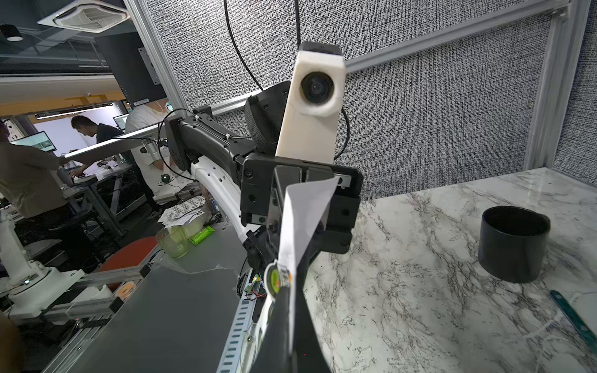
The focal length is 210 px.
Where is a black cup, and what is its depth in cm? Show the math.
Position in the image: (517, 241)
Edges: (503, 279), (519, 207)
Size in the image = √((519 - 503)² + (279 - 207)²) = 74 px
True size ≈ 12.7 cm
Depth = focal length · true size / size in the image = 210 · 12.7 / 74 = 36.0 cm
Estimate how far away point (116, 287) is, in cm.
70.1
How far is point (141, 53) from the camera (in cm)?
74.7
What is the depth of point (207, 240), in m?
0.798
